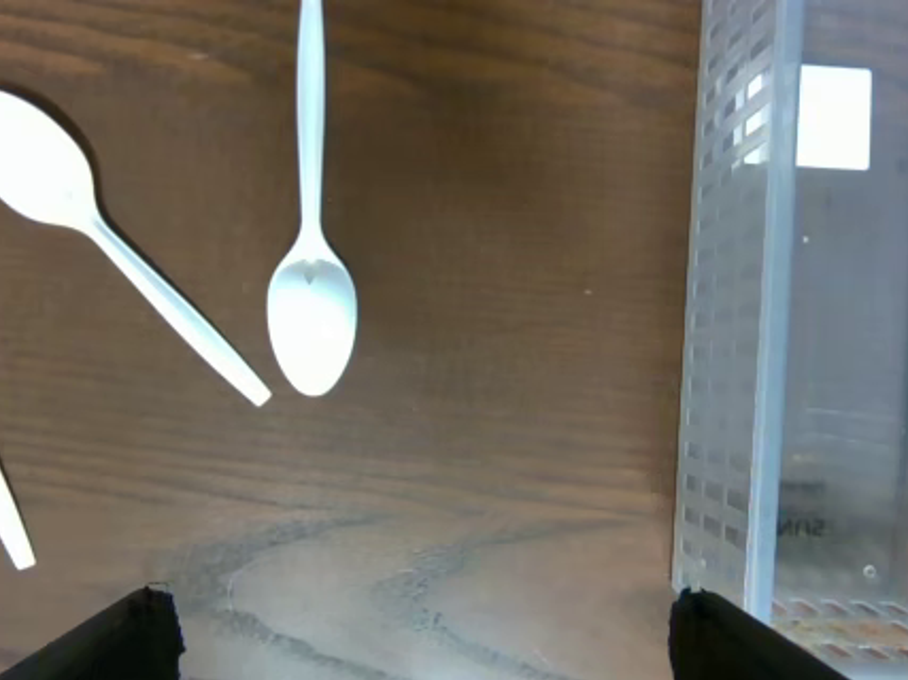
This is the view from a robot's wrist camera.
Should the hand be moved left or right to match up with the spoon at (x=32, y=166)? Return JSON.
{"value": "left"}

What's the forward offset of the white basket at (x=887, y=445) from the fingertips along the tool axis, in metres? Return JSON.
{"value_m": 0.194}

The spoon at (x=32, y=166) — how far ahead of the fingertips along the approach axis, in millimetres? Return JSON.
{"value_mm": 222}

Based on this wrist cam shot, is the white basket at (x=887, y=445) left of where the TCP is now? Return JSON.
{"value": false}

